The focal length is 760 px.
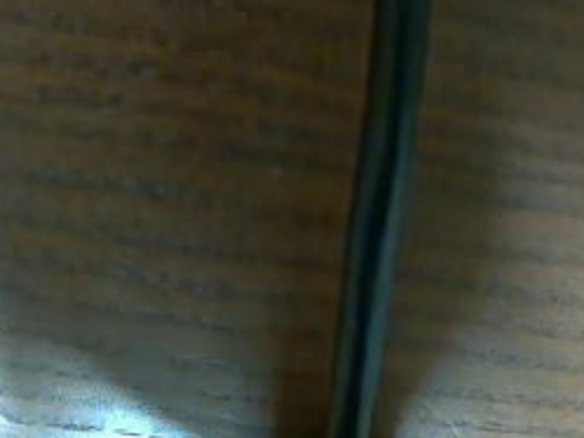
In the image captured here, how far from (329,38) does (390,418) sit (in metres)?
0.046

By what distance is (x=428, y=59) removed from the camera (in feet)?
0.245

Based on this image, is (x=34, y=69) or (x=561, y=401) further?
(x=561, y=401)

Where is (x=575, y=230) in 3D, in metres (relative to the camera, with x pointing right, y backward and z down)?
(0.031, -0.083, 0.001)

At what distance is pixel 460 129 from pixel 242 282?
2.8 centimetres

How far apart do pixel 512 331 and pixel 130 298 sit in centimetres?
4.4

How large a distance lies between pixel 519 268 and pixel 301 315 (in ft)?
0.082

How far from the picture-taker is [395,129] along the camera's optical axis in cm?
7.6

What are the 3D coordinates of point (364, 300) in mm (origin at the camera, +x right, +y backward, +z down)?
(8, -84, 9)

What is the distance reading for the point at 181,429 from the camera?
9.0 centimetres

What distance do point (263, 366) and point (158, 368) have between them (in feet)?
0.039

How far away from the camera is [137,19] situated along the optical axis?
7.1cm

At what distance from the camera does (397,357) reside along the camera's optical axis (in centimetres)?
8.8

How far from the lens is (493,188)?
0.264ft

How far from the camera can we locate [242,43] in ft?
0.238

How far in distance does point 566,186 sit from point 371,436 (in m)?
0.038

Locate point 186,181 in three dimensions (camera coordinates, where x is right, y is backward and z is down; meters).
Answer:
(-0.011, -0.078, -0.004)

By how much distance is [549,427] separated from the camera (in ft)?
0.308

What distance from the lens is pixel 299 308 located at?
0.277 ft
